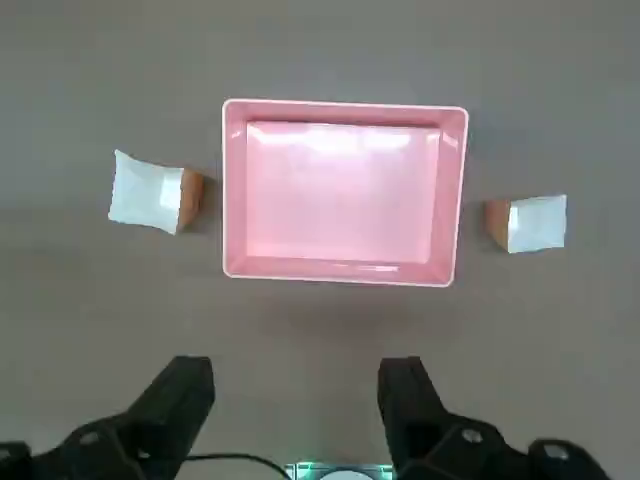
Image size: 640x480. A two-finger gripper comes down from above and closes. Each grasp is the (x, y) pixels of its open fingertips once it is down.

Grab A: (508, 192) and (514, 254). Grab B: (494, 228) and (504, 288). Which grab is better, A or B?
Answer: A

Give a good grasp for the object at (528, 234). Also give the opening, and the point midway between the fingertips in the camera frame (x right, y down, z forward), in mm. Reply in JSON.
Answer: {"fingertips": [[528, 253], [529, 188]], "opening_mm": 90, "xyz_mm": [284, -31, 531]}

